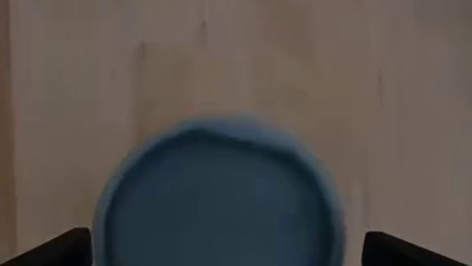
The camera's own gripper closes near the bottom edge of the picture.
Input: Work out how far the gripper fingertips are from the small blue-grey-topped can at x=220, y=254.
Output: approx 5 millimeters
